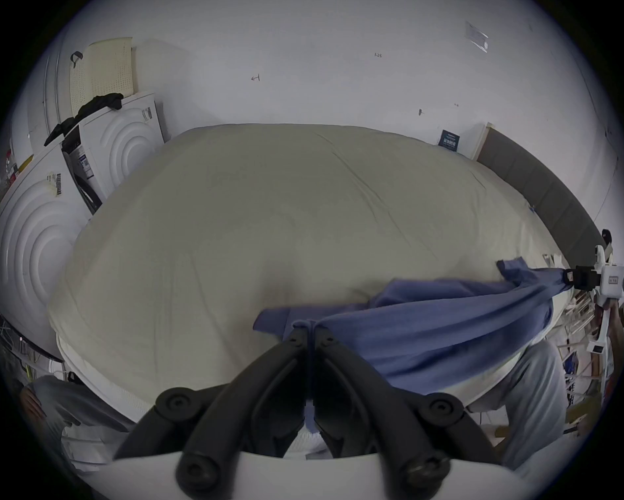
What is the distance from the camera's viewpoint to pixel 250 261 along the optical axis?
0.259 metres

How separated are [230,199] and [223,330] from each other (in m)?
0.261

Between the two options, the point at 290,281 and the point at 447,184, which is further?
the point at 447,184

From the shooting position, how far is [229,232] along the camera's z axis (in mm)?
293

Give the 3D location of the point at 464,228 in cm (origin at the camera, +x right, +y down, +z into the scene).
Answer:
(36.6, -5.3, 34.9)

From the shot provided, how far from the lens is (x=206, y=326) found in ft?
0.636

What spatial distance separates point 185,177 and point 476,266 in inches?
28.42

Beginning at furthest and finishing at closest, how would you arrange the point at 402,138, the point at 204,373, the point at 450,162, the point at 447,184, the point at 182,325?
the point at 402,138
the point at 450,162
the point at 447,184
the point at 182,325
the point at 204,373

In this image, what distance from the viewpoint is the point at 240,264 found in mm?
255

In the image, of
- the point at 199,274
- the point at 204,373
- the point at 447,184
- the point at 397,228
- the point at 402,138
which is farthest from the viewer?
the point at 402,138

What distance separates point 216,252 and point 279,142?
1.621 feet

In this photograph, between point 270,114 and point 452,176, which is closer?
point 452,176

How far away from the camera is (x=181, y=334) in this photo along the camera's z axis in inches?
7.17

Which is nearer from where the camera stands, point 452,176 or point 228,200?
point 228,200

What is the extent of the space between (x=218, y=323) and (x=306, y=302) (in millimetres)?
114

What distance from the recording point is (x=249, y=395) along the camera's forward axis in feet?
0.161

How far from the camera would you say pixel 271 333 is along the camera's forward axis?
0.639ft

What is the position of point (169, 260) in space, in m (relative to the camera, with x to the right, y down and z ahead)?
(-0.235, 0.017, 0.249)

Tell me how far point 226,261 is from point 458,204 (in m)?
0.584

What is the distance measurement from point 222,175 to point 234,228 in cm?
20.7

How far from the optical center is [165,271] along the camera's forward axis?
23.7cm

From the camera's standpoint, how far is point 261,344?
0.619 feet

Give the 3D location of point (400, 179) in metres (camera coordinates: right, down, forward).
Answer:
(0.244, -0.195, 0.455)
